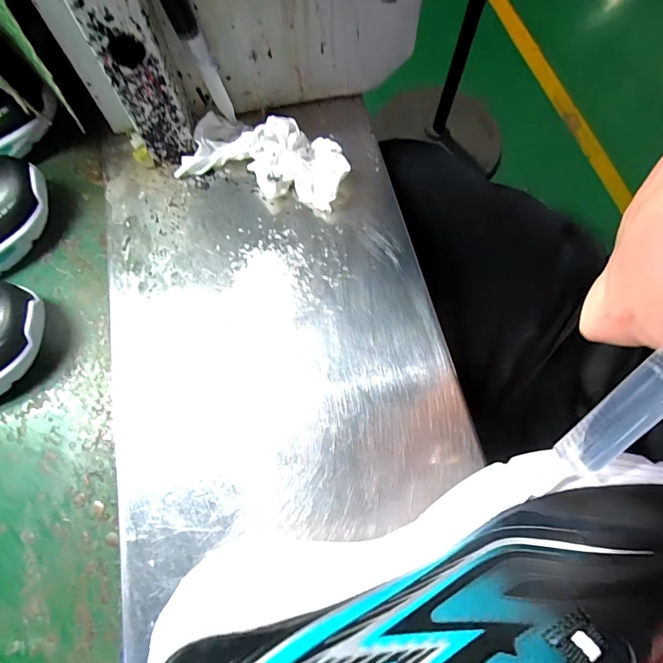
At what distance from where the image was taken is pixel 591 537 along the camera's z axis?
0.154m

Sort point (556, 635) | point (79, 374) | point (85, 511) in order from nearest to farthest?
point (556, 635), point (85, 511), point (79, 374)

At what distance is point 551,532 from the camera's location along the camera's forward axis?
0.159 meters

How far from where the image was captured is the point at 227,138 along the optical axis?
34.1 cm

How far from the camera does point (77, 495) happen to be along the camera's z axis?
0.284 metres

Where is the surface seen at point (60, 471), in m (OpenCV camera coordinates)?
(-0.194, 0.100, 0.289)

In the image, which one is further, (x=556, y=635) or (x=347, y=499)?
(x=347, y=499)

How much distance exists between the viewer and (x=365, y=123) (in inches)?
14.00

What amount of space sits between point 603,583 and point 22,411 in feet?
1.194

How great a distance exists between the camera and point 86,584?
0.267 meters

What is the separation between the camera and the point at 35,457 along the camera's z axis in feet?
0.960

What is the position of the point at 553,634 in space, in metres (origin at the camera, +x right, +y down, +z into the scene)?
(0.073, 0.100, 0.134)

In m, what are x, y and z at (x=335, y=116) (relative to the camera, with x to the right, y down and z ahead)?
(0.003, -0.192, 0.361)

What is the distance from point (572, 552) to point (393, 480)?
12.2 centimetres

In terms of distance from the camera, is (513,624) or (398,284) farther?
(398,284)

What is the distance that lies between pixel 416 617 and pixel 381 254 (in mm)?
237

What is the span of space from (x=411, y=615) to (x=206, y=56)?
1.168ft

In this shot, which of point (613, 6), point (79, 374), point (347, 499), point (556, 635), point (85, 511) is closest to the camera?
point (556, 635)

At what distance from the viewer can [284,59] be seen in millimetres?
324

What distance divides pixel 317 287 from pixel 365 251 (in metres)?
0.049

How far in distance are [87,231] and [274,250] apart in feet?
0.563

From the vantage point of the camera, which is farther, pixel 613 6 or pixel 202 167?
pixel 613 6

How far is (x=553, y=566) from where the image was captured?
149 mm
